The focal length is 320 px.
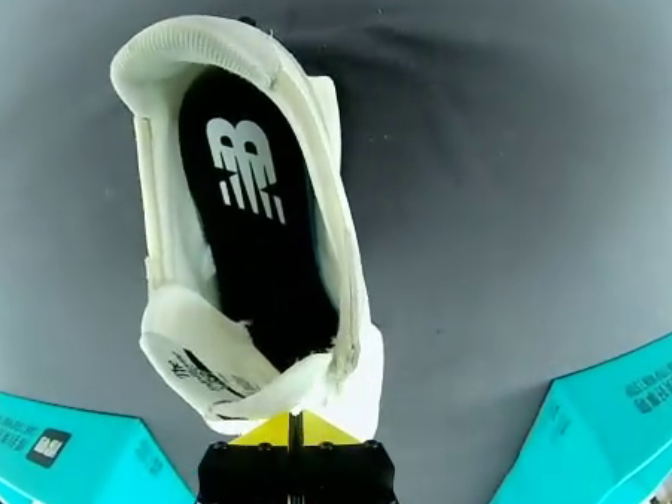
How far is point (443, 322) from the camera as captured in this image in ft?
0.722

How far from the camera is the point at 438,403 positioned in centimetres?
24.4

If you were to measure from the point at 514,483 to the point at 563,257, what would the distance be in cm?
28.8

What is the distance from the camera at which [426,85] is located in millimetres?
173

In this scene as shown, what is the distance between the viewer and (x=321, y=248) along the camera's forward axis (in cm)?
16.4

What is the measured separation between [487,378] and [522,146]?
0.189 metres

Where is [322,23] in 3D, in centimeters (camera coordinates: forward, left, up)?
(15.9, 0.3, 14.4)

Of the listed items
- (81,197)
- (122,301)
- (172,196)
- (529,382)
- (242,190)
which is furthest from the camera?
(529,382)

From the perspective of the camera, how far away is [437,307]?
21.6cm

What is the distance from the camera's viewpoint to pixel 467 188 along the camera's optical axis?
19.3 cm

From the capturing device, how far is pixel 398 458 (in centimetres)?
26.7

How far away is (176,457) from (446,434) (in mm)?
293

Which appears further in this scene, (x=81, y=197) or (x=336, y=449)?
(x=81, y=197)

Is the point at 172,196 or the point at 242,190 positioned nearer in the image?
the point at 172,196

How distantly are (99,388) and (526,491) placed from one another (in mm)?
496

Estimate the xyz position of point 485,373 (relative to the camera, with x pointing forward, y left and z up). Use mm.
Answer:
(237, -132, -100)

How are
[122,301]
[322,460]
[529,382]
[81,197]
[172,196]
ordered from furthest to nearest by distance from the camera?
[529,382] → [122,301] → [81,197] → [172,196] → [322,460]

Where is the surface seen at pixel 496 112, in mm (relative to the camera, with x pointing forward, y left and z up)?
(178, -110, 96)

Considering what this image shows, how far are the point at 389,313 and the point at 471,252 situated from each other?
0.237 feet

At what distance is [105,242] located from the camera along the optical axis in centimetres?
19.2

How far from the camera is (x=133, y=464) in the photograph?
0.671 ft

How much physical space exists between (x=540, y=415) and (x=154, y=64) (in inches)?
15.70

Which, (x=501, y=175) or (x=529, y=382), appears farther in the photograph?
(x=529, y=382)
